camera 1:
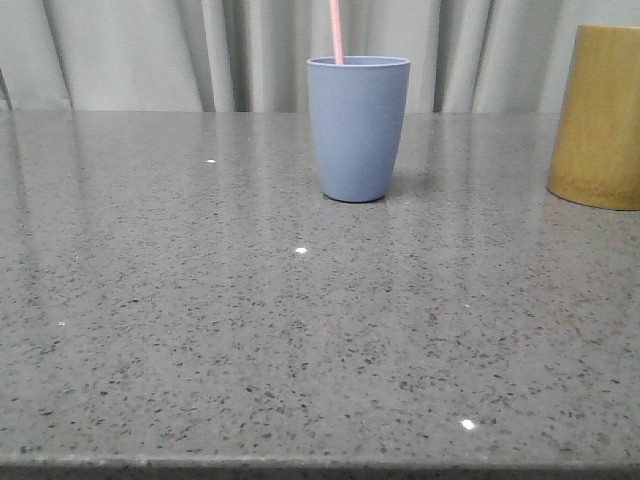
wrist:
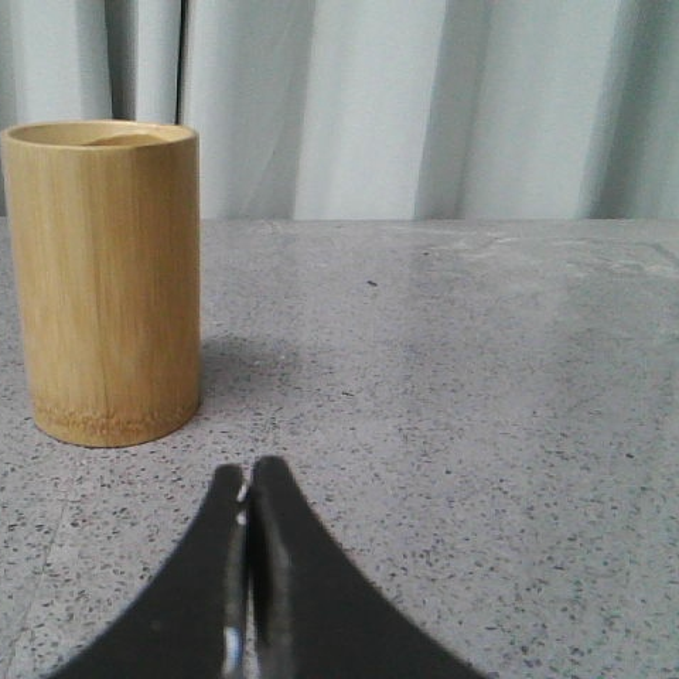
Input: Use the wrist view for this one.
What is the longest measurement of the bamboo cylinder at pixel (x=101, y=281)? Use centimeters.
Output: 14.9
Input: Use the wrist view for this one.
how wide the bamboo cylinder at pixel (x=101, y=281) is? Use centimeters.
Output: 7.5
